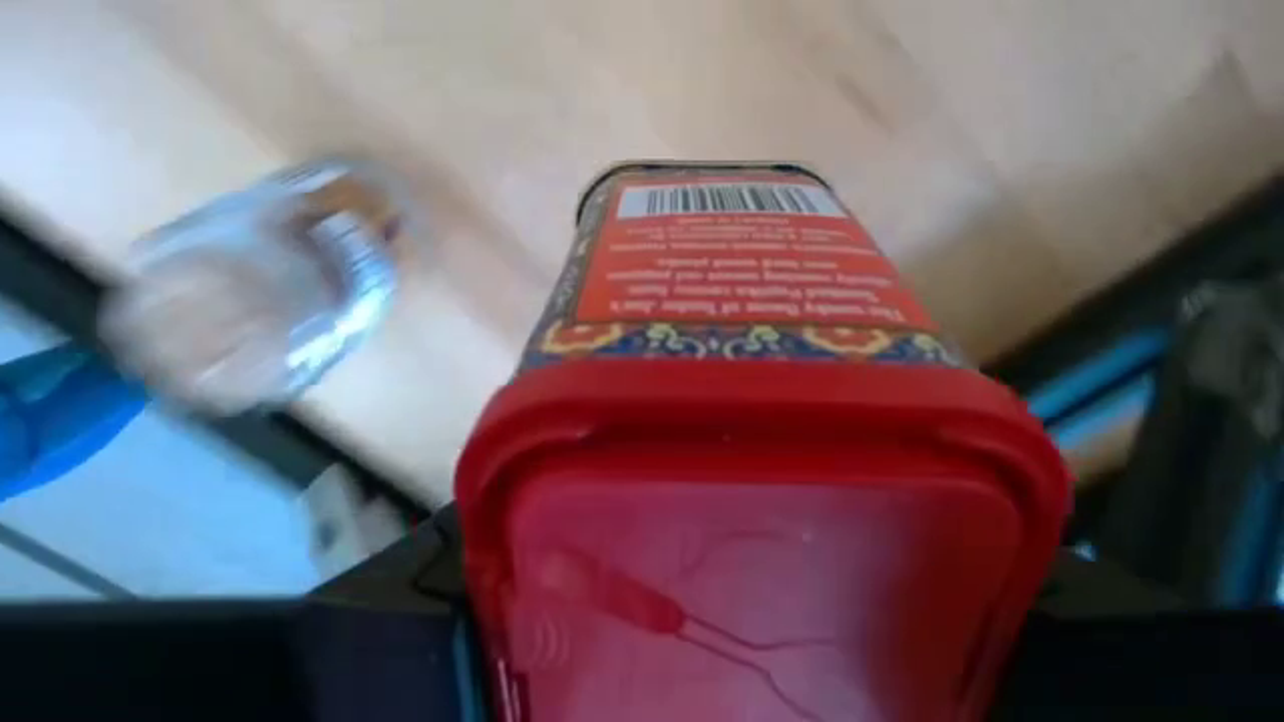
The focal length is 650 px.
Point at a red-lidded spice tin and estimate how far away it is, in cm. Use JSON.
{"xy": [753, 422], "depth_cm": 4.6}
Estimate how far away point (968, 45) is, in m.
0.138
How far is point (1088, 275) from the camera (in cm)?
16.2
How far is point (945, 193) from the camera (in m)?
0.154
